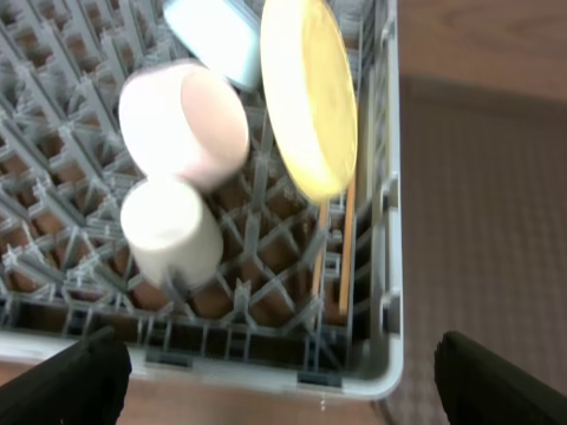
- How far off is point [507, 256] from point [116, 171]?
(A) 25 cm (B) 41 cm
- (B) 41 cm
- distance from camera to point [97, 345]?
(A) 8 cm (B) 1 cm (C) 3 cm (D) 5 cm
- (A) 8 cm
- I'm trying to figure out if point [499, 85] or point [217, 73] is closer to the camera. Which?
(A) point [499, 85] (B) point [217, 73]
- (B) point [217, 73]
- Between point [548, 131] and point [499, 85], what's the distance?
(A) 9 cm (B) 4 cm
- (A) 9 cm
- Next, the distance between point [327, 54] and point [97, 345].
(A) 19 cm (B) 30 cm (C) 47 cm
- (B) 30 cm
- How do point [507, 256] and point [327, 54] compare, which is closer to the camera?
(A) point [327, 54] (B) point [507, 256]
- (A) point [327, 54]
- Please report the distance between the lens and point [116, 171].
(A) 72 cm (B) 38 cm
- (B) 38 cm
